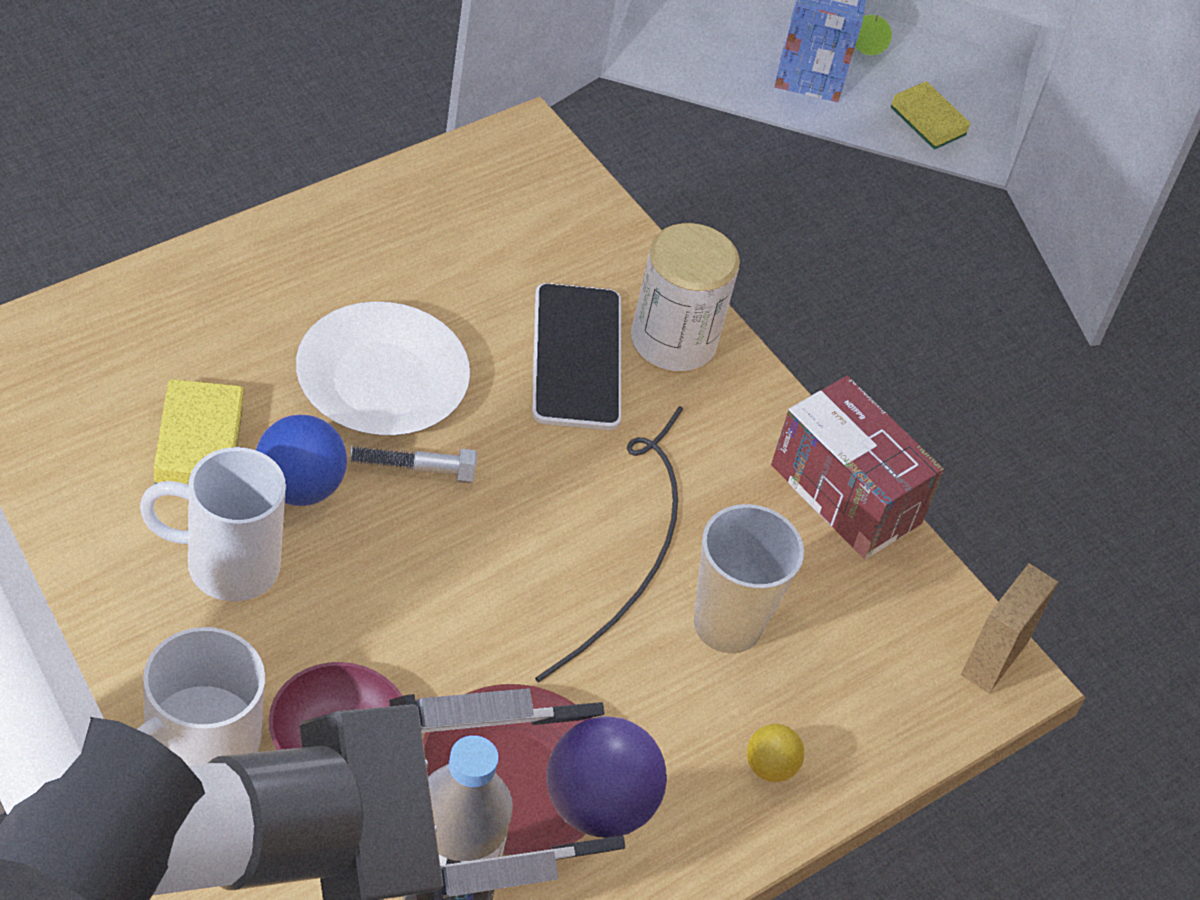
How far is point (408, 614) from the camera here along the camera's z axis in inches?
71.66

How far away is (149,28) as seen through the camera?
3.343 meters

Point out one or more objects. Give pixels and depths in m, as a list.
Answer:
- can (684, 297): 1.933 m
- ball (775, 752): 1.743 m

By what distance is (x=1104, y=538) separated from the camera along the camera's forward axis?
9.888 feet

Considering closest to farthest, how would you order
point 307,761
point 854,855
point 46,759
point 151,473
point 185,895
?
1. point 46,759
2. point 307,761
3. point 185,895
4. point 151,473
5. point 854,855

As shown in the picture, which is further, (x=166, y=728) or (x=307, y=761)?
(x=166, y=728)

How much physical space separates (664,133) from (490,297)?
137.5 centimetres

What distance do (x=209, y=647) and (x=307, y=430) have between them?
202mm

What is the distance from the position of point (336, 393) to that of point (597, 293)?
0.251 m

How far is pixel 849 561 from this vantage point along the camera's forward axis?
6.270ft

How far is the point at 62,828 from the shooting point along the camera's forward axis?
3.540 feet

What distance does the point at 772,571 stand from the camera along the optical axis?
5.992 feet

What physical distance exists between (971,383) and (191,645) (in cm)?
165.3

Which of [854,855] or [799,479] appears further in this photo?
[854,855]

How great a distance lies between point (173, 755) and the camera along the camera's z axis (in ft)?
3.663

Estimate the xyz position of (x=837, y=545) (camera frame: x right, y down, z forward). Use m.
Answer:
(0.190, 0.077, 1.919)

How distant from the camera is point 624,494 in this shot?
1921 mm

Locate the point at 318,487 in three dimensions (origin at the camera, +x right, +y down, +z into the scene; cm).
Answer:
(-21.5, 2.9, 182.9)
